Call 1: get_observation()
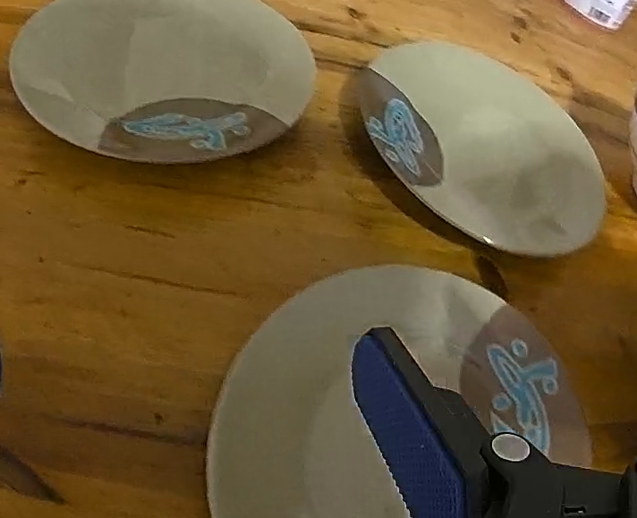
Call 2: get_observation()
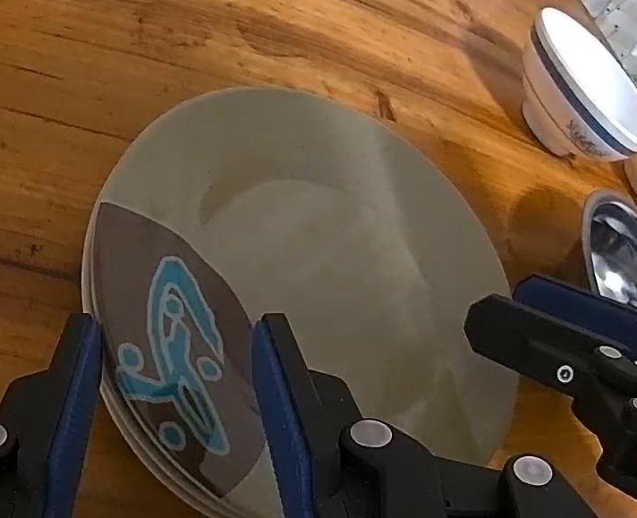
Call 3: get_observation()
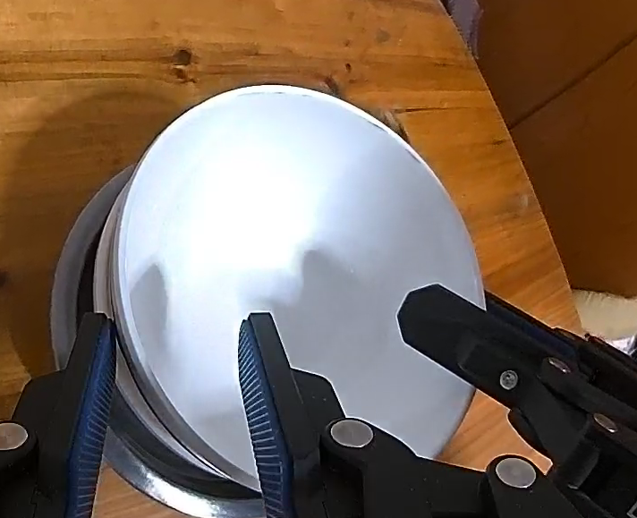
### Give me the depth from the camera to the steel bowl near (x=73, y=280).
About 0.147 metres.

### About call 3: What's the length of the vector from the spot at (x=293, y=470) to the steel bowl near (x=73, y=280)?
About 0.099 metres.

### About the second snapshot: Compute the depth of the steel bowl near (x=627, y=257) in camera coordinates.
About 0.300 metres.

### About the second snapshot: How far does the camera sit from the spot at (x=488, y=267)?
About 0.199 metres.

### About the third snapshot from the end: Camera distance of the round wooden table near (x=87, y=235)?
About 0.201 metres.

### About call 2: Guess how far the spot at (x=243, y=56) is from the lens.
About 0.239 metres.

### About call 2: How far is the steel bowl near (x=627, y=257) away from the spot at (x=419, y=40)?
About 0.188 metres.

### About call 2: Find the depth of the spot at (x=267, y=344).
About 0.107 metres.

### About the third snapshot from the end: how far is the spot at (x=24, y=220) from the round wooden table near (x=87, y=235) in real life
About 0.027 metres.

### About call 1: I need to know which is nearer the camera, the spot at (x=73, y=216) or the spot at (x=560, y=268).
The spot at (x=73, y=216).

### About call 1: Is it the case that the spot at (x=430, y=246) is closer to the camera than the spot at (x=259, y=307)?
No.

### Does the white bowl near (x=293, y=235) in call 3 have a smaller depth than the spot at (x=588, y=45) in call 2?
Yes.

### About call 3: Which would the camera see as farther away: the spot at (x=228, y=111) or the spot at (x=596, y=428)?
The spot at (x=228, y=111).

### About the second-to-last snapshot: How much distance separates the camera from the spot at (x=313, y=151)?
About 0.181 metres.

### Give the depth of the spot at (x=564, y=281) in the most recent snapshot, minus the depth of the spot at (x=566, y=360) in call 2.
0.240 metres.

